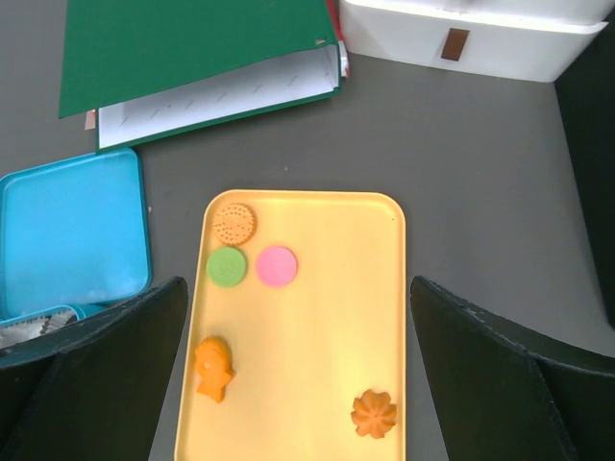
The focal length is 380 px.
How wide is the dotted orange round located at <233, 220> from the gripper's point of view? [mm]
49 mm

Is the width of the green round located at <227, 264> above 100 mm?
Nope

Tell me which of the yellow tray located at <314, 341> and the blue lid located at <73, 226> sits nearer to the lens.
The yellow tray

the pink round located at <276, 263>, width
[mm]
45 mm

